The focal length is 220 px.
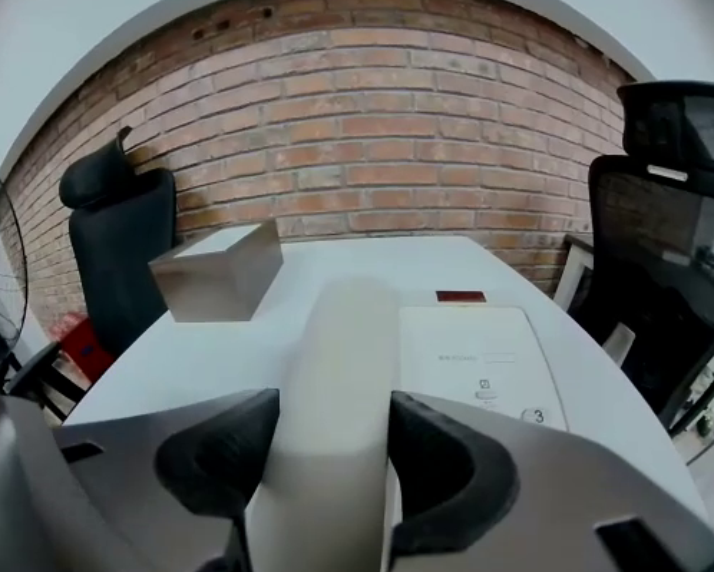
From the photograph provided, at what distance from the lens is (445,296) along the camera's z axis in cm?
16.9

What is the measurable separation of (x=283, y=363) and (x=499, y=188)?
2.246ft

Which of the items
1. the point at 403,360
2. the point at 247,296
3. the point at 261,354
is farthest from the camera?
the point at 247,296

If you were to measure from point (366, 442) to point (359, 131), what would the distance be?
581 millimetres

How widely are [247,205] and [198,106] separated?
312 millimetres

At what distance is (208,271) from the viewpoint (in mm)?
225

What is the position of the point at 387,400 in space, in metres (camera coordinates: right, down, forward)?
(0.014, 0.050, 0.088)

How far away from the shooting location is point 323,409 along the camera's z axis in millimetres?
82

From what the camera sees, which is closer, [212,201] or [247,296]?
[247,296]

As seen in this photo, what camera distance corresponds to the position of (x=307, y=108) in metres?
0.426

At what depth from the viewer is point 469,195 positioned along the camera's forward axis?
1.794 ft

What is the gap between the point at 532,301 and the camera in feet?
0.928

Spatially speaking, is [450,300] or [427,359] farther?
[450,300]

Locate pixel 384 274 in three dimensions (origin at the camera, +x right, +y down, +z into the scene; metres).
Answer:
(0.049, -0.020, 0.378)

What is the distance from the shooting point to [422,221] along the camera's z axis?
574 mm

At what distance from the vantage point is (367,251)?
0.476m

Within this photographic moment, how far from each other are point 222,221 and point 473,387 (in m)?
0.657
